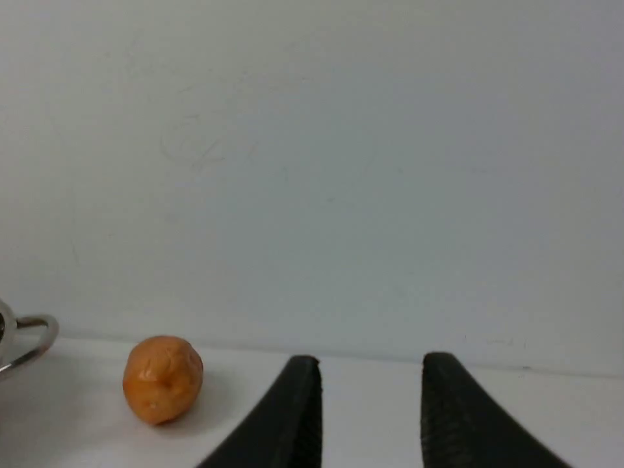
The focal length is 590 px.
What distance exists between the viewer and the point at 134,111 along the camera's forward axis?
558 mm

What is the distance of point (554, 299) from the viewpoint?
567 mm

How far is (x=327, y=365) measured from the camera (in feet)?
1.908

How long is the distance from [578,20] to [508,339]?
0.304 meters

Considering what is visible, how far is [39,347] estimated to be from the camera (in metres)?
0.435

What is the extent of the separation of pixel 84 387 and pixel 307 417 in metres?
0.492

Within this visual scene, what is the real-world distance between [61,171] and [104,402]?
22.0cm

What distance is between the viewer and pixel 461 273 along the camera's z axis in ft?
1.867

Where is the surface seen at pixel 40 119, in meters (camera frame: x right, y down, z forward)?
(-0.249, -0.105, 0.567)

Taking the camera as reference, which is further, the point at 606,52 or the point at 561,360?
the point at 561,360

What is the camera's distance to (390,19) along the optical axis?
508mm

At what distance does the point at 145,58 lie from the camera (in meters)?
0.543

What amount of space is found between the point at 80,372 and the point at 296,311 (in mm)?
205

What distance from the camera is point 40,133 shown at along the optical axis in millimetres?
570

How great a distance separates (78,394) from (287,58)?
13.53 inches

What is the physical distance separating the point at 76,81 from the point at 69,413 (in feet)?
0.952

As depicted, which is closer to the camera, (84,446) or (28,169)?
(84,446)

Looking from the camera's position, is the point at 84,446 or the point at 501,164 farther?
the point at 501,164

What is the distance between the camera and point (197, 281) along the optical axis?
599mm

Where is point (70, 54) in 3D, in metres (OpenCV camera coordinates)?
(-0.214, -0.159, 0.547)

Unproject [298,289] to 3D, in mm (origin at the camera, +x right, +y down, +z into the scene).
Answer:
(-13, 56, 593)
